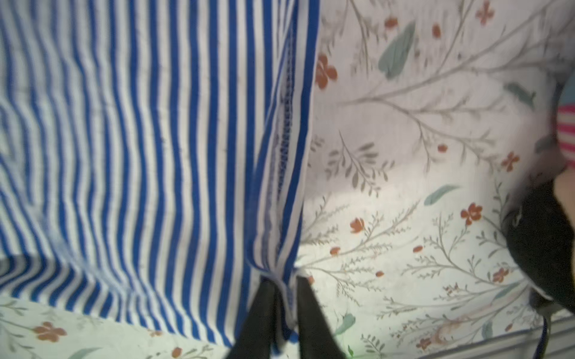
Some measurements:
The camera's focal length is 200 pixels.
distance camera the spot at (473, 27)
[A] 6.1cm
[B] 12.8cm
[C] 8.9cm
[B] 12.8cm
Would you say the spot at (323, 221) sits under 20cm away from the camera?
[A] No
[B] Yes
[B] Yes
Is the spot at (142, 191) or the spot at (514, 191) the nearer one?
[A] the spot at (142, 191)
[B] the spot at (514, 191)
[A] the spot at (142, 191)
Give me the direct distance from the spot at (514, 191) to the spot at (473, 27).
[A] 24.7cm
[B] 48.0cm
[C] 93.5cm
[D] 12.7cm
[D] 12.7cm
